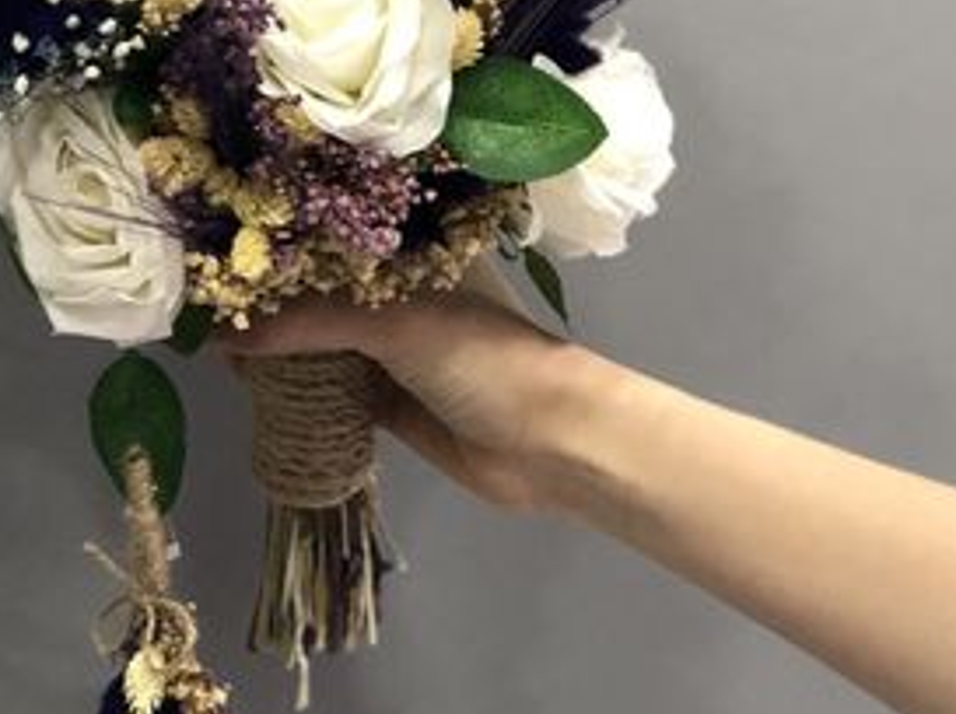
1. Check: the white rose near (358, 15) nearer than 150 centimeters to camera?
yes
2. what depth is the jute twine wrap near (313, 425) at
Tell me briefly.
Roughly 93.5 centimeters.
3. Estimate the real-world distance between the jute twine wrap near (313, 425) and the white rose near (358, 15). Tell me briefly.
That's roughly 20.4 centimeters.
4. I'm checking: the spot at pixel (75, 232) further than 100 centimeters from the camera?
no
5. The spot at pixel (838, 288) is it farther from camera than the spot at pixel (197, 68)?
yes
